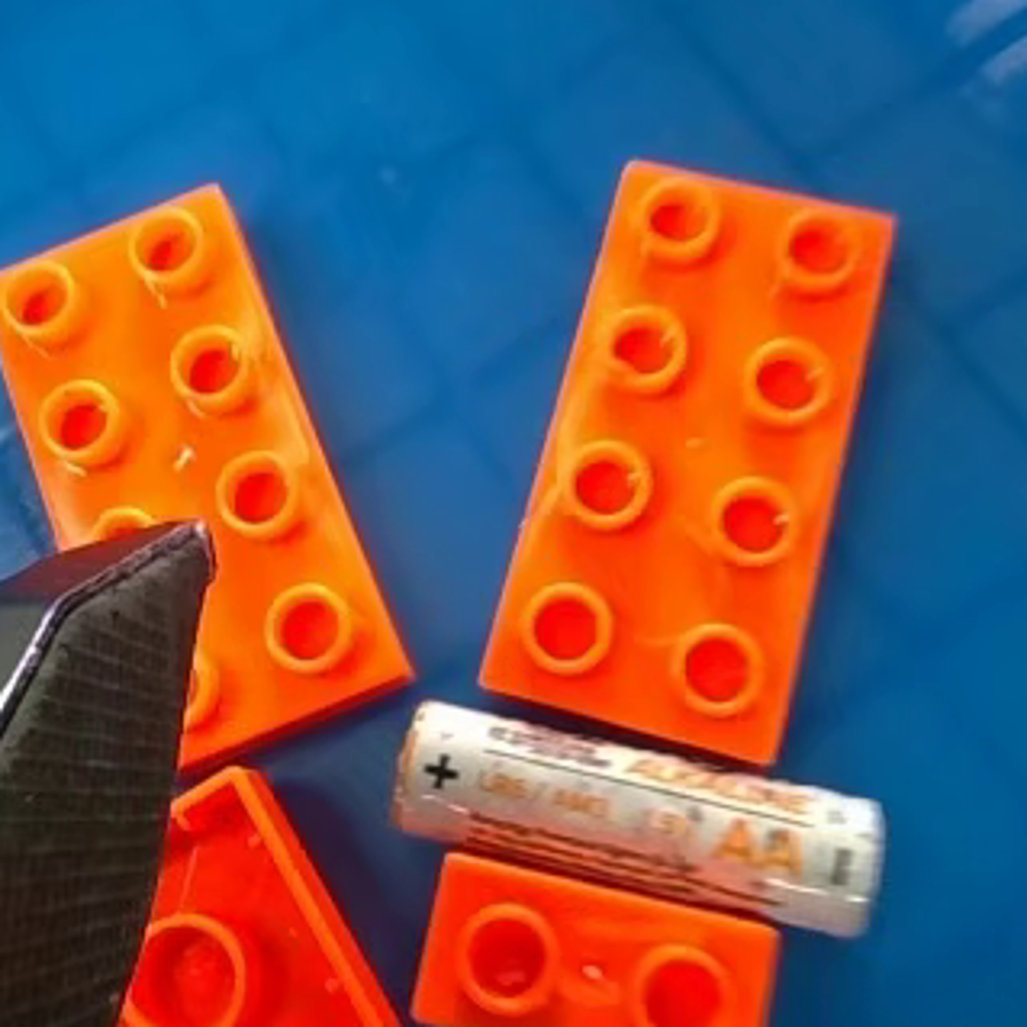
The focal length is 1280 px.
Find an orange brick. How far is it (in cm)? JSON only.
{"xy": [677, 526], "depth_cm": 13.6}
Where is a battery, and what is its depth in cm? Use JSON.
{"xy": [619, 816], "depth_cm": 12.2}
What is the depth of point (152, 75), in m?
0.17
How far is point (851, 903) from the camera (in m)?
0.12
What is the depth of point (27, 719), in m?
0.07
